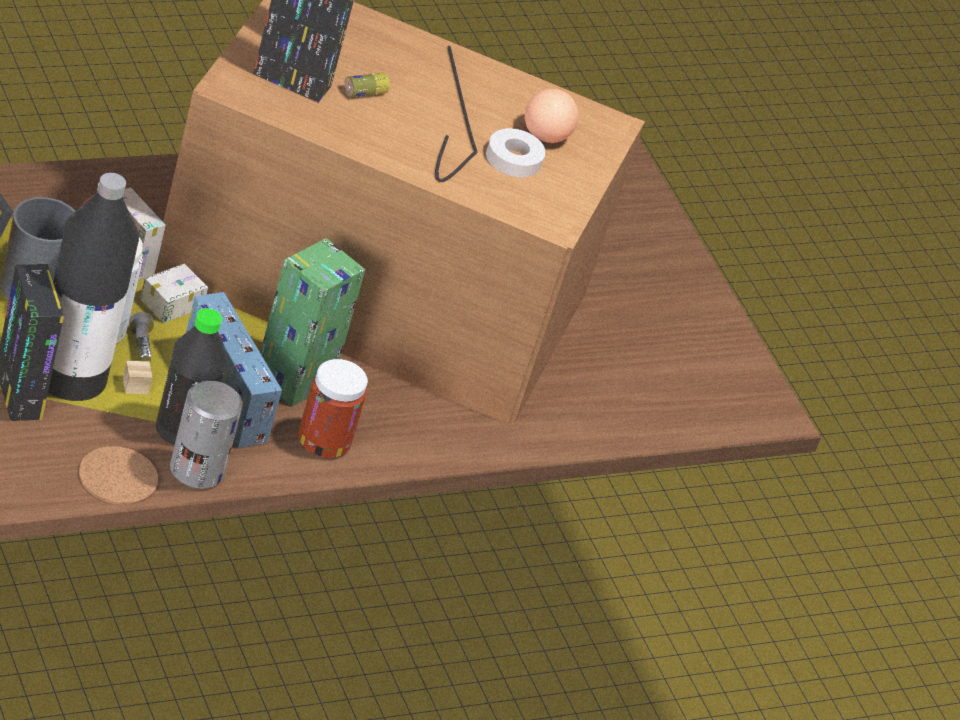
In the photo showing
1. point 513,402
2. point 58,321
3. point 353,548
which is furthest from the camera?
point 353,548

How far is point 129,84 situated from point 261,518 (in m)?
1.063

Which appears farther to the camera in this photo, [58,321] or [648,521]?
[648,521]

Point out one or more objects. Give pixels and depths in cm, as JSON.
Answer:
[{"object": "block", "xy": [137, 377], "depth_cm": 403.9}, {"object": "bottle", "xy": [191, 369], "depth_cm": 392.7}]

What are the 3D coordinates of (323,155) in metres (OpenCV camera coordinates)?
(-0.189, -0.247, 4.029)

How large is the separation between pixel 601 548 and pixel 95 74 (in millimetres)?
1321

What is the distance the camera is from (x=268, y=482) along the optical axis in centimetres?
399.9

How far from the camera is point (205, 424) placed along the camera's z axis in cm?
388.9

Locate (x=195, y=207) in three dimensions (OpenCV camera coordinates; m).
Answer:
(-0.353, -0.189, 4.143)

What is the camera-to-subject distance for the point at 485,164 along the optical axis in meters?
4.072

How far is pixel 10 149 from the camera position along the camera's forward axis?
567.2 centimetres

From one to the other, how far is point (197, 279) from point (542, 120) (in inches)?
18.94

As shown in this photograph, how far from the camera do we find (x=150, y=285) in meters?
4.158

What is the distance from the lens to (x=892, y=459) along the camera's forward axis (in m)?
5.623

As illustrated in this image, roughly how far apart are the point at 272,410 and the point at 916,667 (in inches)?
63.90

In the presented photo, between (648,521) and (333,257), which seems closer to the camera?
(333,257)

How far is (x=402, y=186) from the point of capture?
13.177ft

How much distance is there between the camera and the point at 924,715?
17.023ft
